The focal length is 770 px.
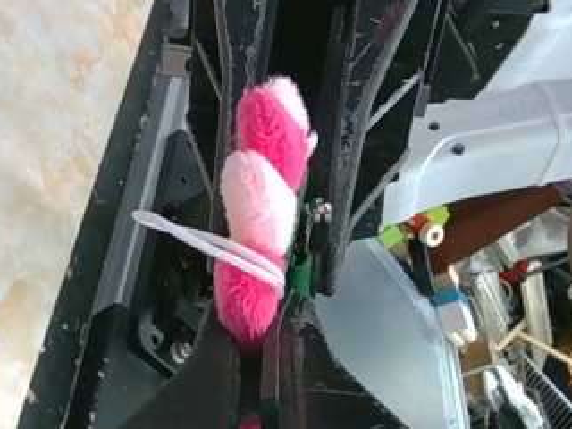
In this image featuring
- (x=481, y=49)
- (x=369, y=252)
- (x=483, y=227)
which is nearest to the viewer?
(x=481, y=49)

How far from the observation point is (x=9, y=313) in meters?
0.37

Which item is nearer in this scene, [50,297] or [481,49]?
[481,49]

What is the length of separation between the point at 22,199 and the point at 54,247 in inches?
1.23

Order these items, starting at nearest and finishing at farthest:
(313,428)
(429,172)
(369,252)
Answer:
(313,428), (429,172), (369,252)

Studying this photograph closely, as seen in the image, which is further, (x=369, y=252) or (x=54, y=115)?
(x=369, y=252)

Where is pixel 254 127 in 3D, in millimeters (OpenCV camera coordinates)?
(-5, -15, 131)

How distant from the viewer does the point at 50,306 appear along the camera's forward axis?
39.5 cm

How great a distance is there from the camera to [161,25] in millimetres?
638

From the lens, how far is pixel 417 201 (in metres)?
0.46

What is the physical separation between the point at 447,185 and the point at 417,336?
1.559 ft

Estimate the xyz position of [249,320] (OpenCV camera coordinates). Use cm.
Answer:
(-0.6, 1.7, 12.1)

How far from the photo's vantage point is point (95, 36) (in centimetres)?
53.7

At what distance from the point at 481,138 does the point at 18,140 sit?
26.0 cm

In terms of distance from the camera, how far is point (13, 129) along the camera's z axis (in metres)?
0.42

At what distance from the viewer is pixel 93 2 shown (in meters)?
0.56

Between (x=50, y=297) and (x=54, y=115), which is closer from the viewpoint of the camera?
(x=50, y=297)

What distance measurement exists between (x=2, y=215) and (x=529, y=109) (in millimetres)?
297

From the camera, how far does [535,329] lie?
3.54 metres

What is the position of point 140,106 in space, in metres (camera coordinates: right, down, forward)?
(-0.106, -0.078, 0.557)

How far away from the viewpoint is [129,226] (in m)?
0.48

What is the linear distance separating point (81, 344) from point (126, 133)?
0.17 meters

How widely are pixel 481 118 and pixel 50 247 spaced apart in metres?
0.25
